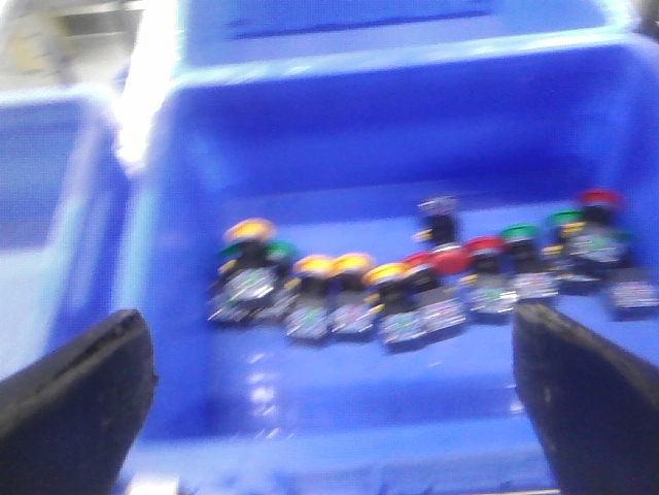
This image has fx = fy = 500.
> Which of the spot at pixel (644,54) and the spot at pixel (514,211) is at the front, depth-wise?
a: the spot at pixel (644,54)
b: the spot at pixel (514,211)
a
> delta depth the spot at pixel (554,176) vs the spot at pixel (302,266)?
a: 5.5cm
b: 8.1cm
b
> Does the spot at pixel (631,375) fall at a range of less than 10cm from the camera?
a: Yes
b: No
a
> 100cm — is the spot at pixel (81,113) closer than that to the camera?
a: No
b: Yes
b
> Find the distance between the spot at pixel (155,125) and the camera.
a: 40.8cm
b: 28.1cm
a
